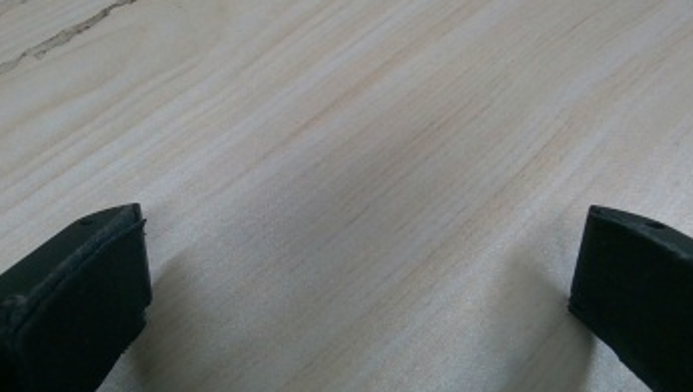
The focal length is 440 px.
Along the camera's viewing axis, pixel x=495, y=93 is 5.4 inches out.
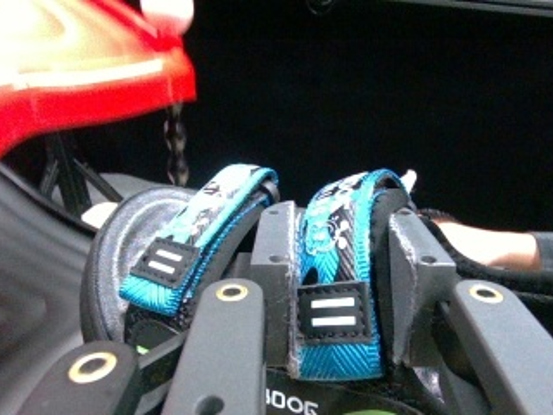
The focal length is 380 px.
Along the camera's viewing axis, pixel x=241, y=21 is 49.5 inches out.
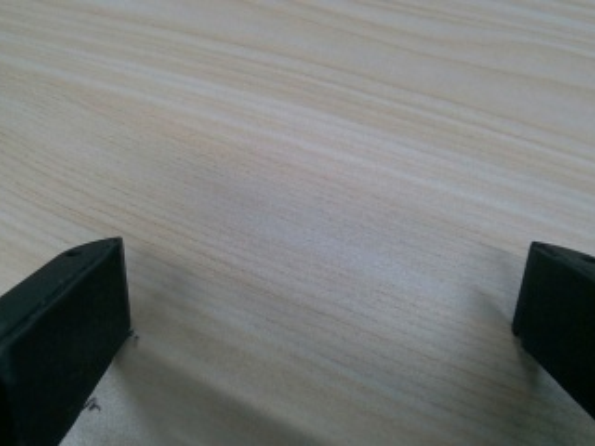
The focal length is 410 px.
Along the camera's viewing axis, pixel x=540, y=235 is 4.6 inches out.
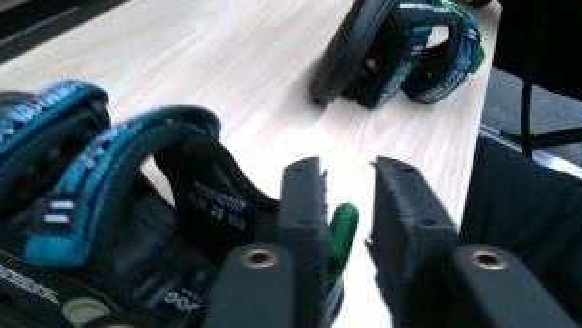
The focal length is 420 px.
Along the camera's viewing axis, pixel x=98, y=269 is 4.9 inches out.
